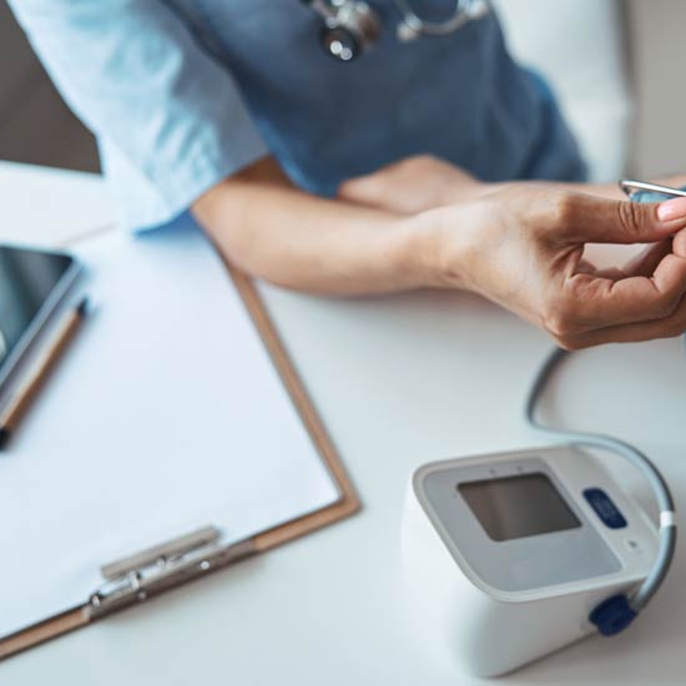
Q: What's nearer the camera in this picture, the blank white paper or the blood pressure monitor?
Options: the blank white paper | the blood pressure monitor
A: the blood pressure monitor
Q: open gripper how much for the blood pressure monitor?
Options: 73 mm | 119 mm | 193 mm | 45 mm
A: 119 mm
